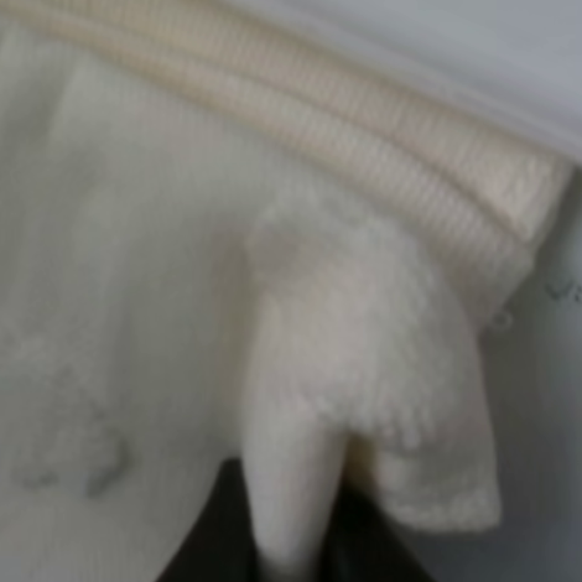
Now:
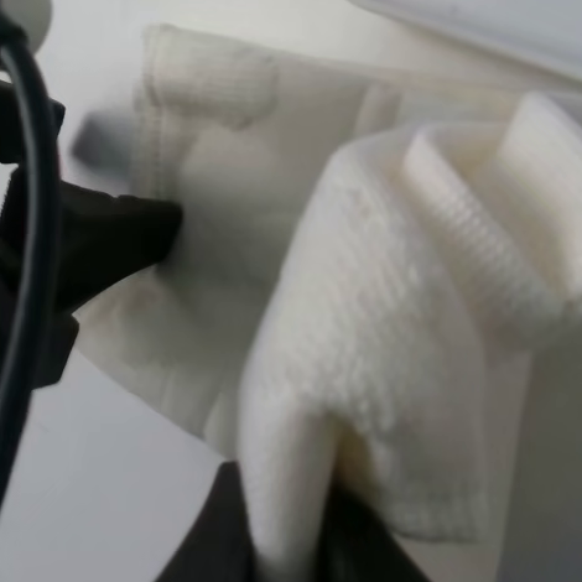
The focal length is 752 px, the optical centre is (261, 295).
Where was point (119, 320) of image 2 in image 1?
out of view
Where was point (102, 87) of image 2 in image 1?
out of view
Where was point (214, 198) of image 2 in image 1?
out of view
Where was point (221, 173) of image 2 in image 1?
out of view
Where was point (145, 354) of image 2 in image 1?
out of view
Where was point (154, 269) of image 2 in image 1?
out of view
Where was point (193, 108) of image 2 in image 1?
out of view
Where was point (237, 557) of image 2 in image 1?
on the gripper
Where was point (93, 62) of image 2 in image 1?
out of view
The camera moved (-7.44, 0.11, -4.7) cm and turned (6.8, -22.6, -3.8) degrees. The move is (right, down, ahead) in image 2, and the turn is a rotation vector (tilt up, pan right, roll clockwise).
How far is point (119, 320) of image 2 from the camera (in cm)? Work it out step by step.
In image 1: out of view, so can't triangulate
Estimated depth ≈ 27.7 cm
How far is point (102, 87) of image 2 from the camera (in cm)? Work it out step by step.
In image 1: out of view, so can't triangulate
Estimated depth ≈ 28.1 cm
